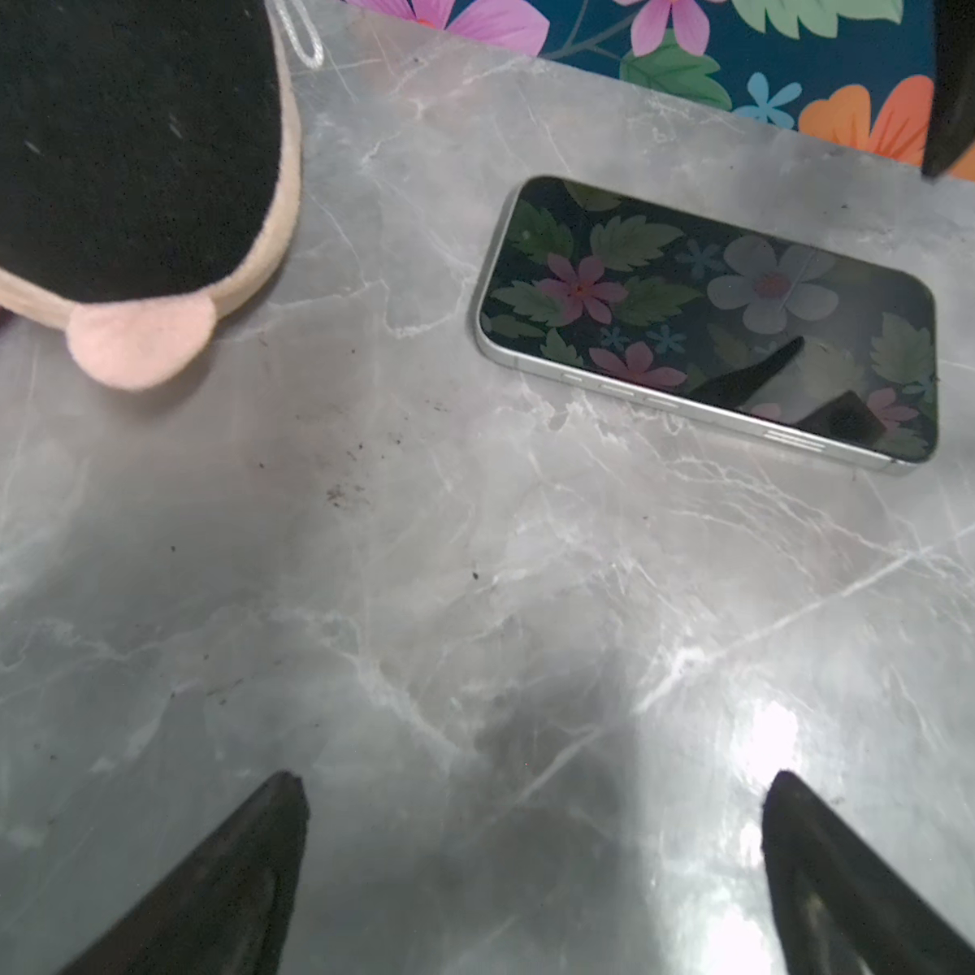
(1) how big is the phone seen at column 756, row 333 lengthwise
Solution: That's around 14.8 centimeters.
